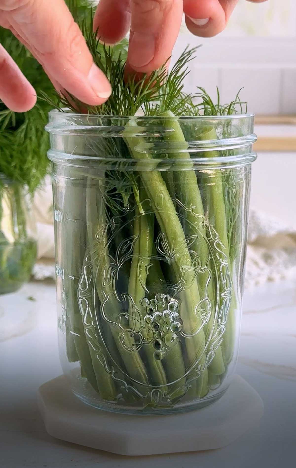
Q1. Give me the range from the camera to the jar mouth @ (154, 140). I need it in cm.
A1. 30.9

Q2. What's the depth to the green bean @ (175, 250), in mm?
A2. 317

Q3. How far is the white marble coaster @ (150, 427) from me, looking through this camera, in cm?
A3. 32.3

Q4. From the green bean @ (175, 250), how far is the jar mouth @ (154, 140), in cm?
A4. 4.6

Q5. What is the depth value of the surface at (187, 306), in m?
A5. 0.324

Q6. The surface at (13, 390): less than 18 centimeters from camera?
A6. No

